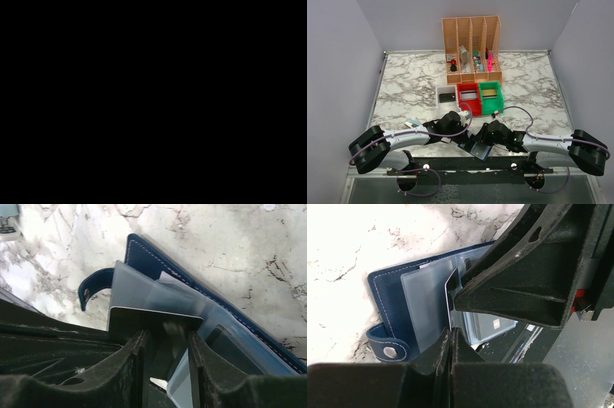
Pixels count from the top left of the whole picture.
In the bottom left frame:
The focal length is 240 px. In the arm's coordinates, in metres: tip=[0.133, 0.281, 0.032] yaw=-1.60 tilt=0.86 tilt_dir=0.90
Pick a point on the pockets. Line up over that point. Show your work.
Pockets: pixel (152, 291)
Spot straight below the gripper: (169, 336)
Error right in the picture: about -0.015 m
Error up in the picture: about 0.026 m
Picture right, in the arm's axes = (cos(yaw), sin(yaw)) = (cos(-1.60), sin(-1.60)) = (-0.029, -1.000)
Picture up, in the arm's axes = (-sin(yaw), cos(yaw)) = (1.000, -0.029)
Move = error right * picture right + error up * picture up = -0.015 * (-0.029, -1.000) + 0.026 * (1.000, -0.029) = (0.026, 0.014) m
Goal = tip + move = (0.133, 0.281) + (0.026, 0.014) = (0.159, 0.295) m
Distance to move = sqrt(0.026^2 + 0.014^2) = 0.030 m
Already lined up (within 0.02 m)? 0.030 >= 0.02, so no
